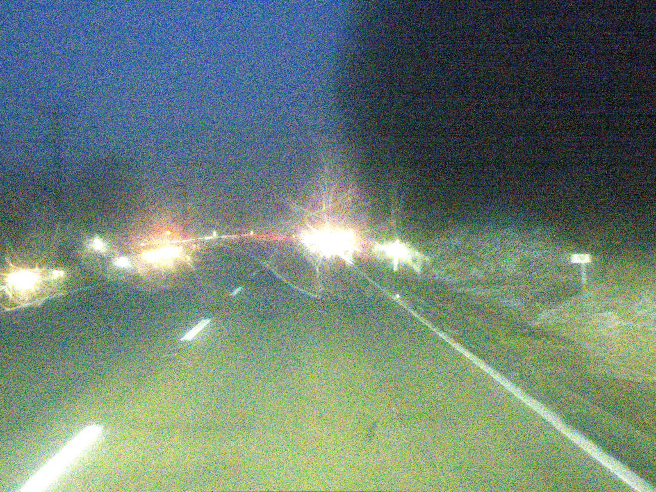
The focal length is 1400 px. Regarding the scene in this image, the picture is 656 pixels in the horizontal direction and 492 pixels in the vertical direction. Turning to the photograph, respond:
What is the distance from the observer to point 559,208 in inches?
1441

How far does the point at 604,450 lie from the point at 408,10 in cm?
3858

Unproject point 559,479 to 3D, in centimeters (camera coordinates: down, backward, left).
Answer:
(141, -860, -141)

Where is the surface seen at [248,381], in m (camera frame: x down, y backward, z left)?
(1.29, -13.45, 0.77)

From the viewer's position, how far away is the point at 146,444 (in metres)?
9.67

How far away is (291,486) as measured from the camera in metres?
8.08

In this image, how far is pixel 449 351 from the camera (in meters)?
16.8

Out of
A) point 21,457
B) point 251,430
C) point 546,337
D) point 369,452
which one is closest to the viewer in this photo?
point 21,457

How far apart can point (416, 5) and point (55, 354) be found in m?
34.3

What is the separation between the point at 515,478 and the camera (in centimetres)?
855

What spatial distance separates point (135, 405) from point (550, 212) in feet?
87.6

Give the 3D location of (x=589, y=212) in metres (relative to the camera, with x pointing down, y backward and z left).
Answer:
(-0.82, -34.54, -6.42)

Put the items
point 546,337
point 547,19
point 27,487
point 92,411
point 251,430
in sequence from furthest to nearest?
point 547,19 → point 546,337 → point 92,411 → point 251,430 → point 27,487

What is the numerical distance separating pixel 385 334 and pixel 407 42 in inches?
1189

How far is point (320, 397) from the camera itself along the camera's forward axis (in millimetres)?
12420

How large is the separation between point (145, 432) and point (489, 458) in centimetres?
270

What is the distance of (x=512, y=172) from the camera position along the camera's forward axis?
143ft

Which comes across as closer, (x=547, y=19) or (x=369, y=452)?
(x=369, y=452)

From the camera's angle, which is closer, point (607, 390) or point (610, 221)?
point (607, 390)

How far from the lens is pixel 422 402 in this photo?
12.0m

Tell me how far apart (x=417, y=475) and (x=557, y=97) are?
29805 millimetres

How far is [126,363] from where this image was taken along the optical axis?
14.8m
